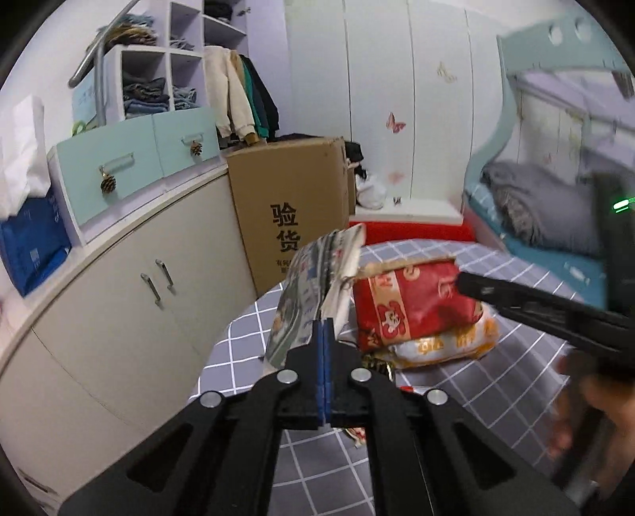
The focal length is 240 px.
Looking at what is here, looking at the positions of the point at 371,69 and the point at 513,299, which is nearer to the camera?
the point at 513,299

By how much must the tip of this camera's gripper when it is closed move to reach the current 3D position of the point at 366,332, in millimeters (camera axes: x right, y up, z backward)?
(44, -29, -90)

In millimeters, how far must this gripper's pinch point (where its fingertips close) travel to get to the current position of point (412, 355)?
108

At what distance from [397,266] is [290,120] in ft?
4.647

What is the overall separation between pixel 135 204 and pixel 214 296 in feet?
1.529

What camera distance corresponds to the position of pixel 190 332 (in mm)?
745

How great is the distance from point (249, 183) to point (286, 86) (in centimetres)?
79.8

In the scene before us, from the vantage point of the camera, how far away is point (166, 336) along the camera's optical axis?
62.9cm

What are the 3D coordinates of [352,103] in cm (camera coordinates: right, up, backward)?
(20.3, 98.2, -124.3)

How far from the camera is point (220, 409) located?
60 millimetres

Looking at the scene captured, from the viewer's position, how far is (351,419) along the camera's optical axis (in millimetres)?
65

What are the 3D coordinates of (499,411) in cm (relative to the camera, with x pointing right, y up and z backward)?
(16.4, -13.3, -14.6)

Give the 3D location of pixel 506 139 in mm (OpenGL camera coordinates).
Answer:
(1239, 829, -1102)

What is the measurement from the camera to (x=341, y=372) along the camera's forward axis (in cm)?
8.3

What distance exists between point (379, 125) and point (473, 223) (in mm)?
837

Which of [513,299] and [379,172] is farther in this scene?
[379,172]

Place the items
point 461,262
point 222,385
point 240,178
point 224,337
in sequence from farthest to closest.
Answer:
1. point 240,178
2. point 461,262
3. point 224,337
4. point 222,385

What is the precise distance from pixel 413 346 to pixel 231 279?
3.137ft

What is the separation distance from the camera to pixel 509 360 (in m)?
0.187

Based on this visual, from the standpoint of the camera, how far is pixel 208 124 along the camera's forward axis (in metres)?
0.843

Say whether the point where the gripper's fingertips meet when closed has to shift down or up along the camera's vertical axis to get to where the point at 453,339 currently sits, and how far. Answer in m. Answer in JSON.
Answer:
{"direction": "down", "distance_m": 0.030}

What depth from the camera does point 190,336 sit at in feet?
2.448

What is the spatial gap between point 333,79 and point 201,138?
89.9 cm

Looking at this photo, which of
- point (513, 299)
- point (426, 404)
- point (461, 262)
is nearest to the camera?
point (426, 404)

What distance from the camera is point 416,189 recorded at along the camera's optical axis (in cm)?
148.3

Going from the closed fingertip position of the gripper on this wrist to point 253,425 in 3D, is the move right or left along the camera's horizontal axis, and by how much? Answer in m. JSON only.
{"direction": "left", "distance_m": 0.018}
